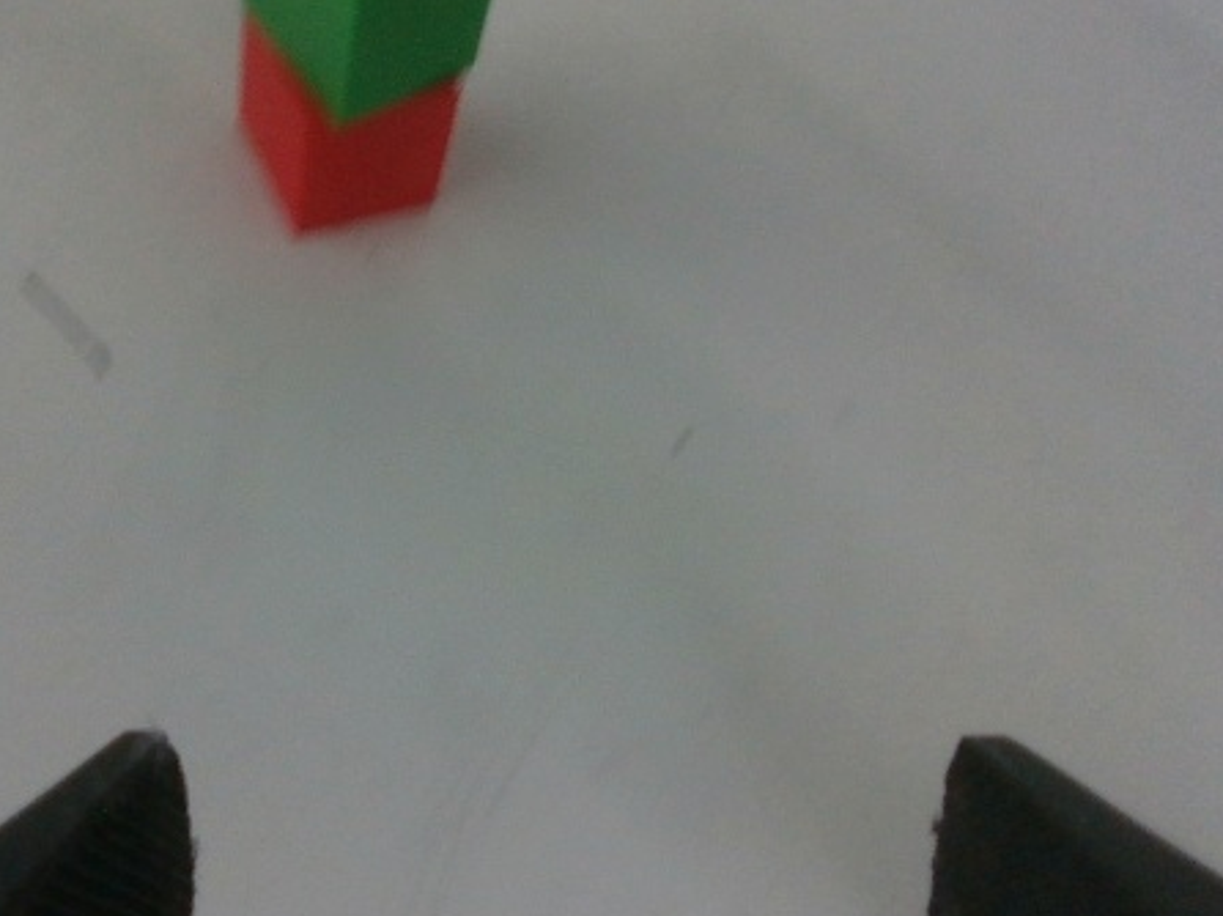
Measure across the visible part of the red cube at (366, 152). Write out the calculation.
True size: about 6.6 cm
Endpoints: (242, 114), (438, 175)
Size in the image = sqrt((438 - 242)^2 + (175 - 114)^2) = 205 px
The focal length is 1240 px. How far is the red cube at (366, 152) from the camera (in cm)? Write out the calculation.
Depth = focal length * true size / size in the image = 1240 * 6.6 / 205 = 39.9 cm
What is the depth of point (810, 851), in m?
0.356
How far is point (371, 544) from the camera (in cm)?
36.8
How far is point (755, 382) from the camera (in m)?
0.432
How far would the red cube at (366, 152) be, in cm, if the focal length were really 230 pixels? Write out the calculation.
Depth = focal length * true size / size in the image = 230 * 6.6 / 205 = 7.4 cm
